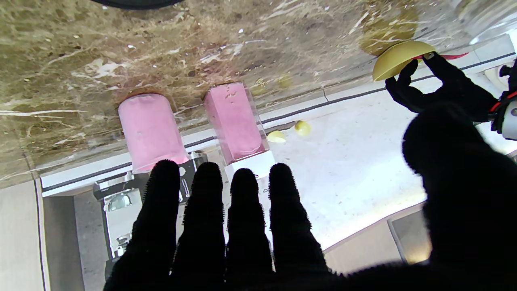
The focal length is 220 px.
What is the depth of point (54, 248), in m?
0.437
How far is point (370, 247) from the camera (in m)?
0.514
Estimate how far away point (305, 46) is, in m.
0.267
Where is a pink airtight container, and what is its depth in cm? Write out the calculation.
Location: (153, 138)
Edge pixels: (125, 137), (176, 125)
Size in pixels = √((176 - 125)² + (137 - 125)²) = 52 px
True size ≈ 5.7 cm
Distance = focal length × true size / size in pixels = 220 × 5.7 / 52 = 24.1 cm
